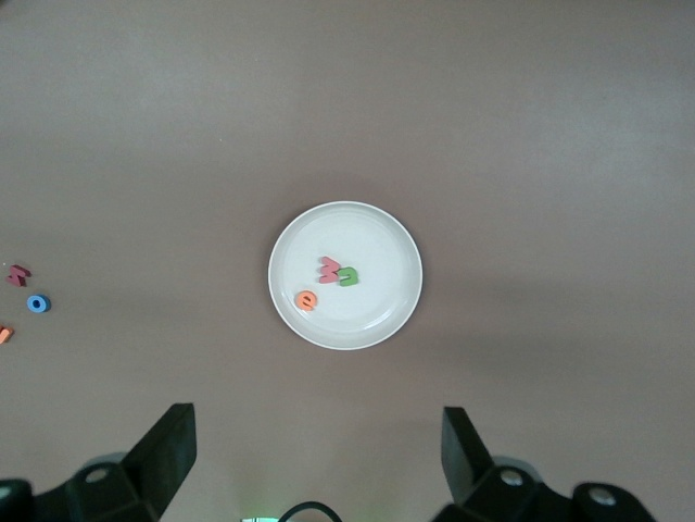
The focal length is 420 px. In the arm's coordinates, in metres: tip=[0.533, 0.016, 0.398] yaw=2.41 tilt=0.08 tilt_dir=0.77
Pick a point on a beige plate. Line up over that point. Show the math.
Beige plate: pixel (375, 239)
Spot straight below the gripper: (340, 248)
Offset right in the image: about 0.045 m
Offset up in the image: about 0.012 m
Image right, in the arm's axes = (cos(yaw), sin(yaw)) = (cos(2.41), sin(2.41)) = (-0.744, 0.668)
Image up, in the arm's axes = (-sin(yaw), cos(yaw)) = (-0.668, -0.744)
Move = offset right * image right + offset up * image up = 0.045 * (-0.744, 0.668) + 0.012 * (-0.668, -0.744) = (-0.041, 0.021) m
New position = tip + move = (0.533, 0.016) + (-0.041, 0.021) = (0.492, 0.037) m
Distance to move = sqrt((-0.041)^2 + 0.021^2) = 0.046 m
Lined up to begin with (within 0.02 m)? 0.046 >= 0.02, so no
